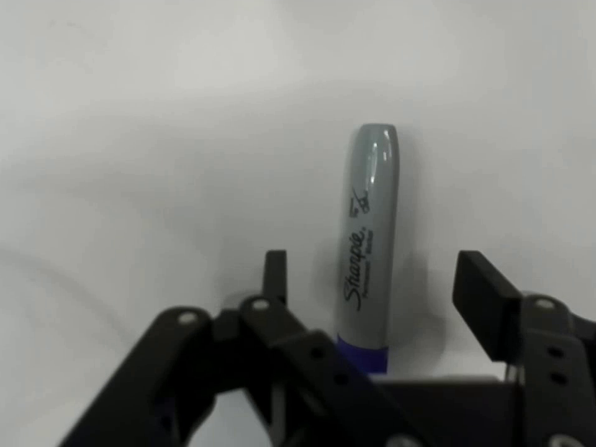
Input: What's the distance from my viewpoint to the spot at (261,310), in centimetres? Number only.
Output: 12.0
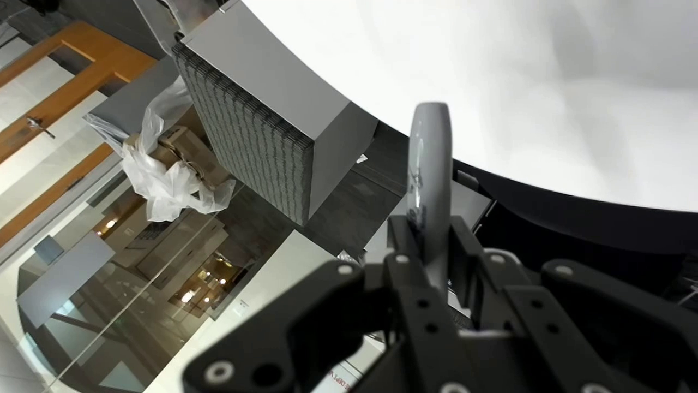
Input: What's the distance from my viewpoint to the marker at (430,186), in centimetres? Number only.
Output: 15.6
